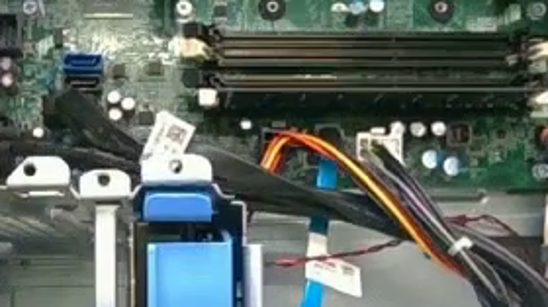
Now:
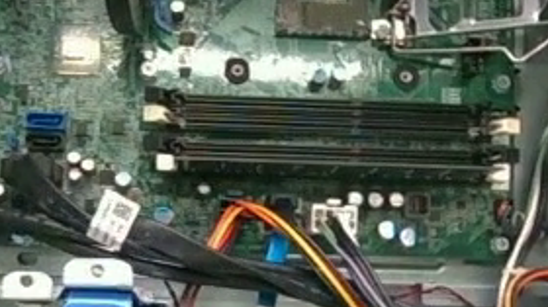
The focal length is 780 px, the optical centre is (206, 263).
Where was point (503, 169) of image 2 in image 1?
[546, 91]
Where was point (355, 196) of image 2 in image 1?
[397, 125]
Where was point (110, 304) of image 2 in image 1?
[191, 197]
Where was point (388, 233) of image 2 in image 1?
[431, 163]
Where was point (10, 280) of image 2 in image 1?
[87, 180]
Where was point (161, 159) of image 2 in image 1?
[203, 94]
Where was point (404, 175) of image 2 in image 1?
[445, 102]
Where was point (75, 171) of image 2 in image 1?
[115, 111]
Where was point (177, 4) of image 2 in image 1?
out of view
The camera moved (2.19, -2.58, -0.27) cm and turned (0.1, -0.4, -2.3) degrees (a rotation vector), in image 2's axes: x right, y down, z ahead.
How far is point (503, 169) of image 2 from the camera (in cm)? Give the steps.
Same point in image 1: (546, 91)
Lens distortion: small
With the camera's turn undone = (546, 91) rotated by (-0.1, 0.4, 2.3) degrees = (559, 106)
Shift in y = 106 - 169 = -63 px
Pixels from centre = 106 - 263 = -157 px
Depth = (focal length * move down - pixels from centre * move ahead) / shift = (780 * (-2.58) - (-157) * (-0.27)) / (-63) = (-2012.4 - 42.39) / (-63) = -2054.79 / (-63) = 32.6 cm
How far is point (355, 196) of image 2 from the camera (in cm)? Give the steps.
Same point in image 1: (397, 125)
Lens distortion: small
With the camera's turn undone = (397, 125) rotated by (-0.1, 0.4, 2.3) degrees = (408, 134)
Shift in y = 134 - 196 = -62 px
Pixels from centre = 134 - 263 = -129 px
Depth = (focal length * move down - pixels from centre * move ahead) / shift = (780 * (-2.58) - (-129) * (-0.27)) / (-62) = (-2012.4 - 34.83) / (-62) = -2047.23 / (-62) = 33.0 cm
